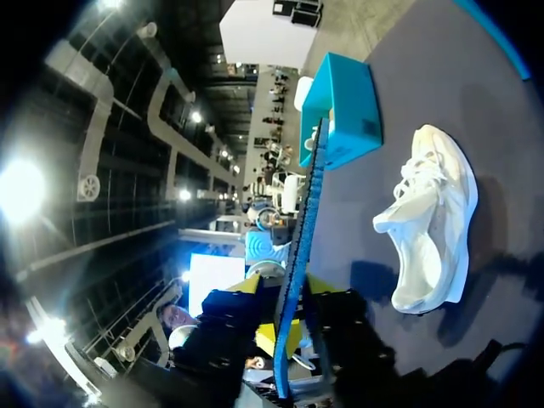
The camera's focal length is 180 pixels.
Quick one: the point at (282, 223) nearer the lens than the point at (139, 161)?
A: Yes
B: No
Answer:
A: Yes
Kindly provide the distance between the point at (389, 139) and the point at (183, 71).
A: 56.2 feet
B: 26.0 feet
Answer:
B: 26.0 feet
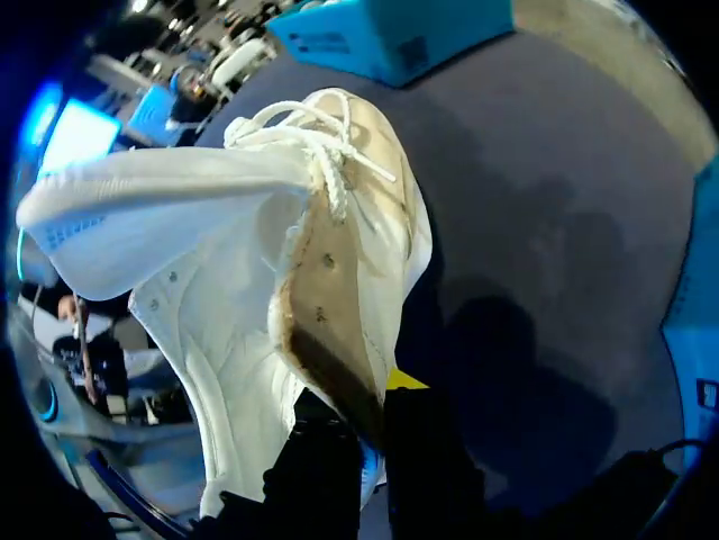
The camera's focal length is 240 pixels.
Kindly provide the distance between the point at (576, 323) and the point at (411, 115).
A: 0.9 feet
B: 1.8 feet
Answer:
A: 0.9 feet
